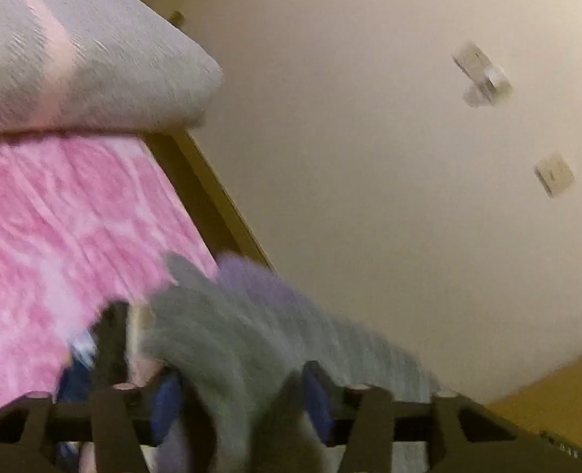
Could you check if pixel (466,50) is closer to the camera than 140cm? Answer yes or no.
yes
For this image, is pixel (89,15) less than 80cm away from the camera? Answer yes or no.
yes
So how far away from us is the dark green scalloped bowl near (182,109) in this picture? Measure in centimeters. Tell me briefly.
I don't see any dark green scalloped bowl in this image.
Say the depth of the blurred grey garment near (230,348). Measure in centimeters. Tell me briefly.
It's about 14.8cm away.
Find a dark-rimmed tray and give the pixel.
No dark-rimmed tray in view, so I can't say.
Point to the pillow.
(0,31)
